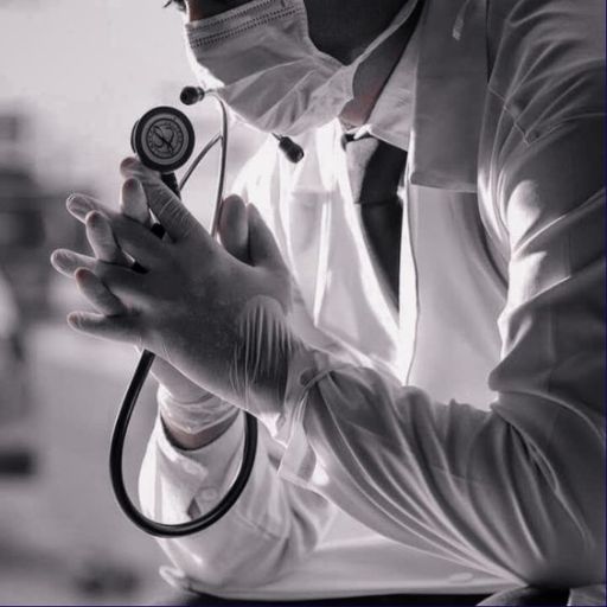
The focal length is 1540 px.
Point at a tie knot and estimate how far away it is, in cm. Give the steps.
Pixel: (374, 170)
Edge pixels: (364, 136), (383, 202)
Apparent size = √((383 - 364)² + (202 - 136)²) = 69 px
Physical size ≈ 5.4 cm
Distance from the camera = focal length × physical size / apparent size = 1540 × 5.4 / 69 = 120.5 cm
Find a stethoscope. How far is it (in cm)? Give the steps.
Pixel: (166, 158)
Edge pixels: (170, 535), (187, 87)
Apparent size = √((187 - 170)² + (535 - 87)²) = 448 px
Physical size ≈ 30.3 cm
Distance from the camera = focal length × physical size / apparent size = 1540 × 30.3 / 448 = 104.2 cm
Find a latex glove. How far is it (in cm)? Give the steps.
Pixel: (199, 299)
Edge pixels: (112, 216), (285, 382)
Apparent size = √((285 - 112)² + (382 - 216)²) = 240 px
Physical size ≈ 15.6 cm
Distance from the camera = focal length × physical size / apparent size = 1540 × 15.6 / 240 = 100.1 cm
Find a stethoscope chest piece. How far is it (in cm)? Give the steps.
Pixel: (164, 139)
Edge pixels: (161, 106), (166, 172)
Apparent size = √((166 - 161)² + (172 - 106)²) = 66 px
Physical size ≈ 4.5 cm
Distance from the camera = focal length × physical size / apparent size = 1540 × 4.5 / 66 = 105.0 cm
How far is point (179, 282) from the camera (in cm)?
100.0
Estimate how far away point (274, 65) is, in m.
1.107
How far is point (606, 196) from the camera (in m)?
0.932
